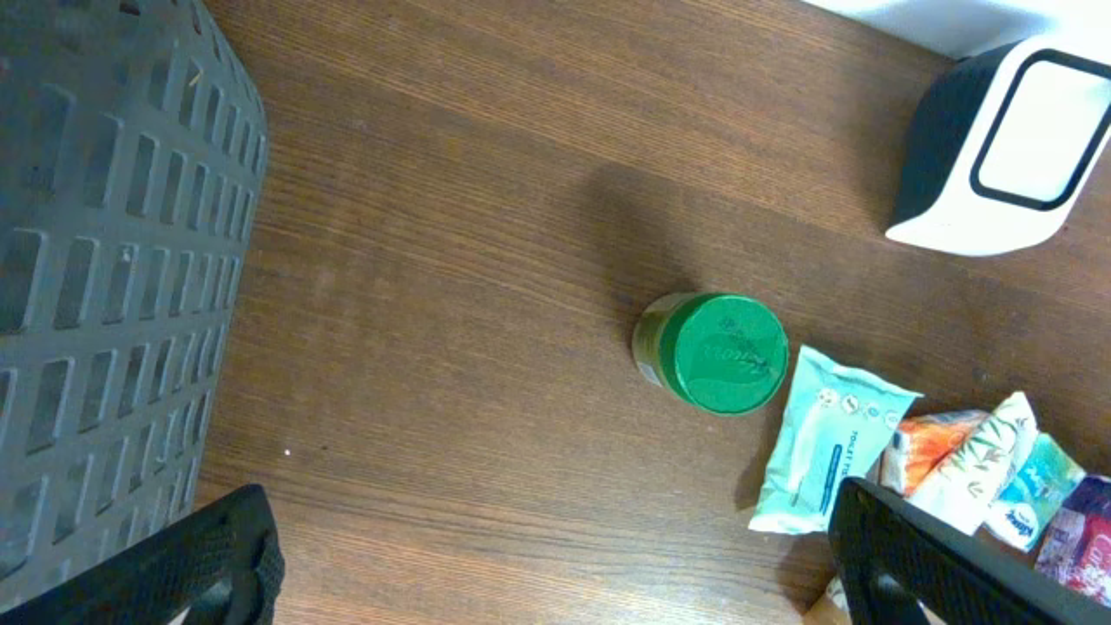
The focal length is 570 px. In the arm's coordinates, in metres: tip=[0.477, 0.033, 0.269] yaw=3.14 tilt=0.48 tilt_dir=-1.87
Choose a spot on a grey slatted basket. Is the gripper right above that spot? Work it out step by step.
Grey slatted basket: at (132, 118)
Going straight down, the gripper lands at: (491, 364)
Gap right in the picture ≈ -0.121 m
Gap up in the picture ≈ 0.094 m
Picture right, in the arm's axes = (cos(yaw), sin(yaw)) = (cos(3.14), sin(3.14)) = (-1.000, 0.002)
Picture up, in the arm's axes = (-sin(yaw), cos(yaw)) = (-0.002, -1.000)
Move = gap right * picture right + gap up * picture up = -0.121 * (-1.000, 0.002) + 0.094 * (-0.002, -1.000) = (0.121, -0.094) m
Goal = tip + move = (0.477, 0.033) + (0.121, -0.094) = (0.598, -0.061) m
Length of the move = sqrt(0.121^2 + (-0.094)^2) = 0.153 m
Lined up (within 0.02 m)? 0.153 >= 0.02, so no
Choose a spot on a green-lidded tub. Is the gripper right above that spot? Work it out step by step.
Green-lidded tub: at (707, 335)
Going straight down, the gripper lands at: (491, 364)
Gap right in the picture ≈ 0.109 m
Gap up in the picture ≈ 0.023 m
Picture right, in the arm's axes = (cos(yaw), sin(yaw)) = (cos(3.14), sin(3.14)) = (-1.000, 0.002)
Picture up, in the arm's axes = (-sin(yaw), cos(yaw)) = (-0.002, -1.000)
Move = gap right * picture right + gap up * picture up = 0.109 * (-1.000, 0.002) + 0.023 * (-0.002, -1.000) = (-0.109, -0.023) m
Goal = tip + move = (0.477, 0.033) + (-0.109, -0.023) = (0.368, 0.010) m
Length of the move = sqrt((-0.109)^2 + (-0.023)^2) = 0.111 m
Lined up (within 0.02 m)? 0.111 >= 0.02, so no
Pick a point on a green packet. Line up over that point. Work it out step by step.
Green packet: at (846, 407)
Going straight down, the gripper lands at: (491, 364)
Gap right in the picture ≈ 0.234 m
Gap up in the picture ≈ -0.027 m
Picture right, in the arm's axes = (cos(yaw), sin(yaw)) = (cos(3.14), sin(3.14)) = (-1.000, 0.002)
Picture up, in the arm's axes = (-sin(yaw), cos(yaw)) = (-0.002, -1.000)
Move = gap right * picture right + gap up * picture up = 0.234 * (-1.000, 0.002) + (-0.027) * (-0.002, -1.000) = (-0.234, 0.027) m
Goal = tip + move = (0.477, 0.033) + (-0.234, 0.027) = (0.243, 0.060) m
Length of the move = sqrt((-0.234)^2 + 0.027^2) = 0.236 m
Already lined up (within 0.02 m)? 0.236 >= 0.02, so no
